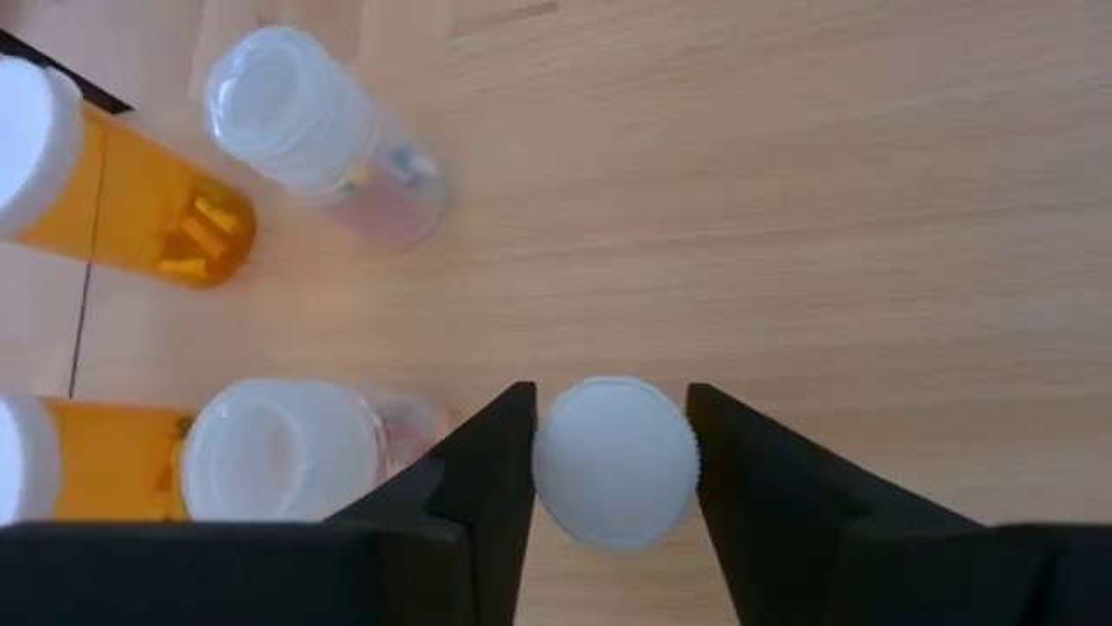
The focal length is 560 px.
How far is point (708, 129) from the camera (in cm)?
15.8
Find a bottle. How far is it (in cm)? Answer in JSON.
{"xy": [296, 120], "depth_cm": 12.1}
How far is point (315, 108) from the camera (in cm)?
12.2
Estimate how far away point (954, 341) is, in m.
0.13
